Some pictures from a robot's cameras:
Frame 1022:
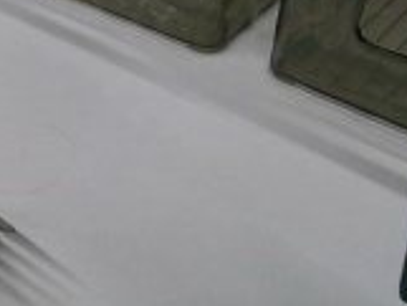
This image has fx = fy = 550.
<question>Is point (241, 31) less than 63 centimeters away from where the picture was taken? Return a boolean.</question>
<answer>true</answer>
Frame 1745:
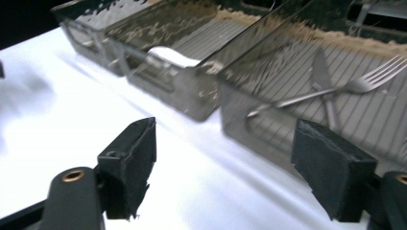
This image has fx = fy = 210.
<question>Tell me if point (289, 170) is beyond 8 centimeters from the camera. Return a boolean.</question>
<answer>true</answer>
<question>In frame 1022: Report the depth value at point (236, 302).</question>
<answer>17.5 centimeters</answer>
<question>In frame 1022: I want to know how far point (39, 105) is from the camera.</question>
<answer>23.5 centimeters</answer>
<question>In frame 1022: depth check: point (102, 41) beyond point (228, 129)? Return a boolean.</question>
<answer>true</answer>
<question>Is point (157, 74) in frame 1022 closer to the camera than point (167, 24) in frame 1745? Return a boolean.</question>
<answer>true</answer>
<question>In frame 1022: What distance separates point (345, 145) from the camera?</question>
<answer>22.7 centimeters</answer>
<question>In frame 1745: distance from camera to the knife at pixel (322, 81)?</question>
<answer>26.6 centimeters</answer>
